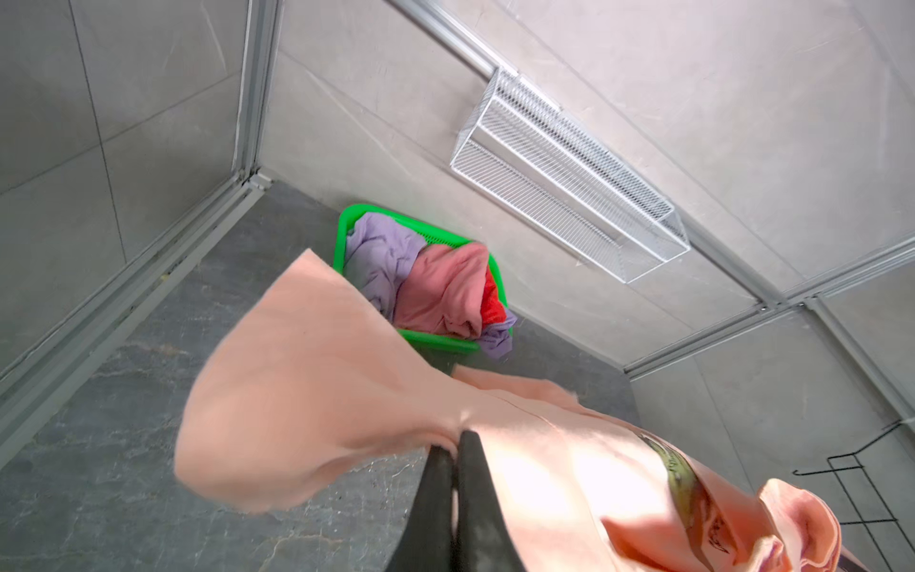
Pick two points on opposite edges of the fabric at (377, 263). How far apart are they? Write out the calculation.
Actual size ≈ 12.8 cm
Endpoints: (345, 248), (406, 276)
Apparent size = √((406 - 345)² + (276 - 248)²) = 67 px
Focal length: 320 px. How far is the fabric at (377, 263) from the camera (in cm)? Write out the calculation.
Distance from the camera = focal length × actual size / apparent size = 320 × 12.8 / 67 = 61.1 cm
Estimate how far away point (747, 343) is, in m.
0.834
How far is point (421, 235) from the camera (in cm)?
70.6
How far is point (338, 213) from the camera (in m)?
0.706
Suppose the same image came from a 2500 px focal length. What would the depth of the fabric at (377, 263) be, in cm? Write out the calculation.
Distance from the camera = focal length × actual size / apparent size = 2500 × 12.8 / 67 = 477.6 cm
